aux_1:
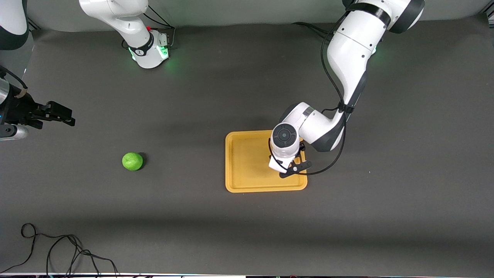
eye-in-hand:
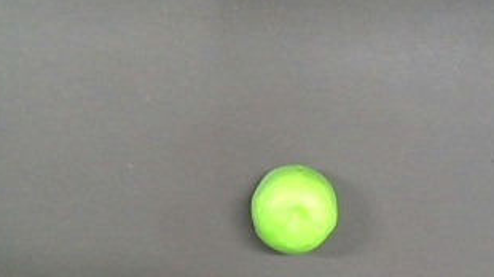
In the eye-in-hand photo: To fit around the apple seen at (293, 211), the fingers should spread 0.076 m.
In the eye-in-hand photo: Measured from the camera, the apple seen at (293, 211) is 0.514 m away.
